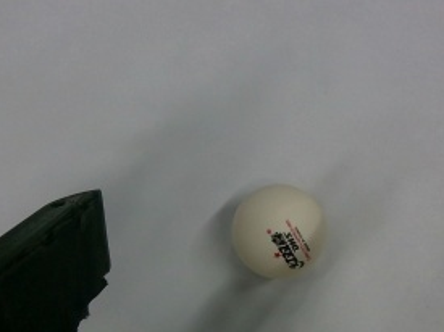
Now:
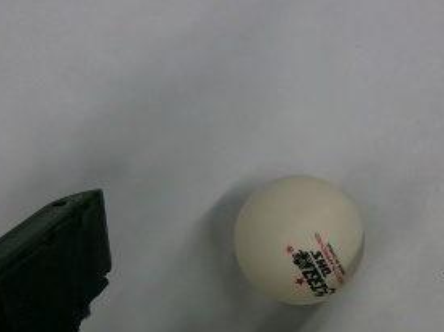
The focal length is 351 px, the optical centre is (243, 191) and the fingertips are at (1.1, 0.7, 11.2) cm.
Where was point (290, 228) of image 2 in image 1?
[268, 217]
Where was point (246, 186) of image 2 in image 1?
[241, 195]
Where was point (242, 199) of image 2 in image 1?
[237, 203]
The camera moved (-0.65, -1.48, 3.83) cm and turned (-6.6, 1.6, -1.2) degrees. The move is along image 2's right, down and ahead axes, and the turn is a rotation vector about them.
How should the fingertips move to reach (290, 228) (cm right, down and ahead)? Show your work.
Same point in image 1: (268, 217)
Lens distortion: small
Corrected for the turn = (268, 217) rotated by (6.6, -1.6, 1.2) degrees = (258, 177)
Disparity in y = 177 - 228 = -51 px
Pixels from centre = 177 - 191 = -14 px
Depth = (focal length · move down - pixels from centre · move ahead) / disparity = (351 · (-1.48) - (-14) · 3.83) / (-51) = (-519.48 - (-53.62)) / (-51) = -465.86 / (-51) = 9.1 cm
Right of the camera = (x - centre x) · depth / focal length = (290 - 243) · 9.1 / 351 = 1.2 cm
Down from the camera = (y - centre y) · depth / focal length = (228 - 191) · 9.1 / 351 = 1.0 cm
From the fingertips = (right, down, depth) - fingertips = (1.2, 1.0, 9.1) - (1.1, 0.7, 11.2) = (0.1, 0.3, -2.1) cm
Is that point where the fingertips would close? yes
